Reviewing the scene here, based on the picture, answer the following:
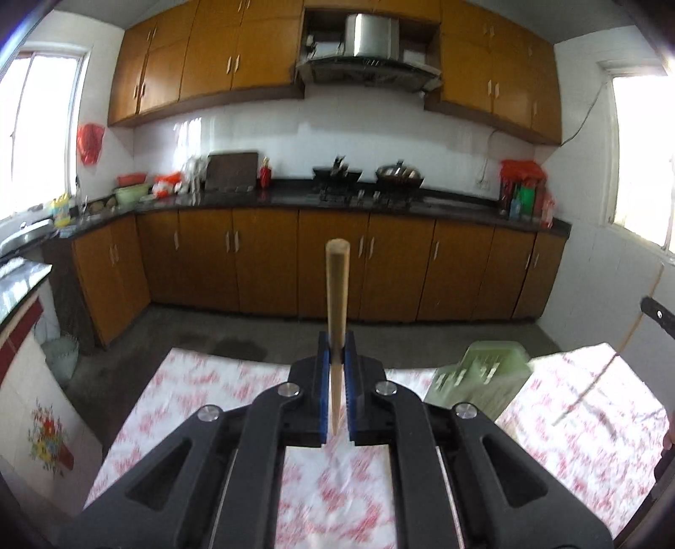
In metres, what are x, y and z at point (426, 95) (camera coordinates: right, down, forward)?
(0.641, -1.275, 1.432)

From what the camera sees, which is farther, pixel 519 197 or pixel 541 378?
pixel 519 197

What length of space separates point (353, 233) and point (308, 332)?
639 mm

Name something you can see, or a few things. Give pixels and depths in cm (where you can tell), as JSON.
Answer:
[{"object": "floral tablecloth", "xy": [203, 389], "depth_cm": 36.1}, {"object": "pale green perforated utensil holder", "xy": [481, 380]}, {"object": "wooden chopstick", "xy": [336, 292]}]

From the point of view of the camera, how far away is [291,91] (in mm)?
1339

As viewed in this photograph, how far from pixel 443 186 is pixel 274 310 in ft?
4.92

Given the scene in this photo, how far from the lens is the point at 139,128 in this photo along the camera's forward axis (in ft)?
5.06

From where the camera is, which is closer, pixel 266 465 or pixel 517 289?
pixel 266 465

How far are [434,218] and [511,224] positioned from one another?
0.57 meters

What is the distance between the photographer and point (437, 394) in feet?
0.90

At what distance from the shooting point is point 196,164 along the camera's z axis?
161.1cm

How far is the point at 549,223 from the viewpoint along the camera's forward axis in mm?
1352

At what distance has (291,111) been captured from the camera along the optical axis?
1.57 m

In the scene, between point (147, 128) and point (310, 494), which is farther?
point (147, 128)

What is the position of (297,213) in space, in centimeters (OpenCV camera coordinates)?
(-19.9, -32.3, 131.8)

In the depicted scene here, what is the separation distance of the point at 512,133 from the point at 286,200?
183.8 centimetres

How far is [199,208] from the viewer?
4.255ft

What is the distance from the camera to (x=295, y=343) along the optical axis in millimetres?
1423
